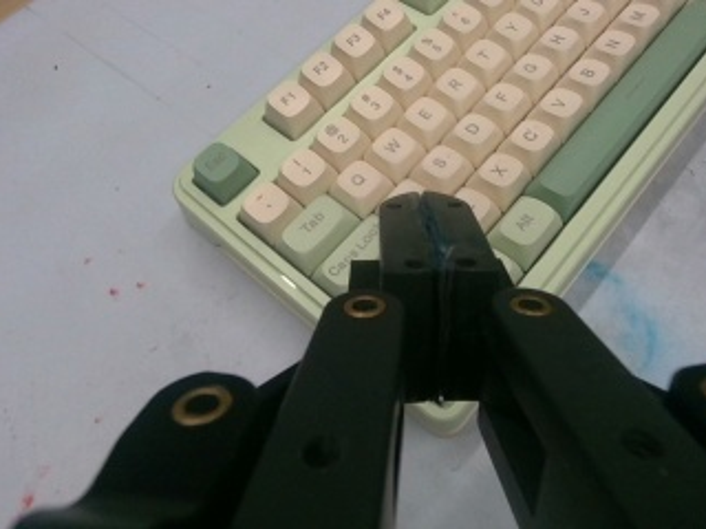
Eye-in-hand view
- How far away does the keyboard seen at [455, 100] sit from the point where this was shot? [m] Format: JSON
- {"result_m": 0.182}
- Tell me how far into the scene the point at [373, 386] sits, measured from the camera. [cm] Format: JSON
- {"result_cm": 6.2}
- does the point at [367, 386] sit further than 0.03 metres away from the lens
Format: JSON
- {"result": true}
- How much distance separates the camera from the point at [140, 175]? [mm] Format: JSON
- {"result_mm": 242}
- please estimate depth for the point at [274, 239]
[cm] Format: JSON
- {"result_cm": 17.4}
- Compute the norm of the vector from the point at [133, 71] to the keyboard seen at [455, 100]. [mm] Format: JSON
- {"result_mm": 196}
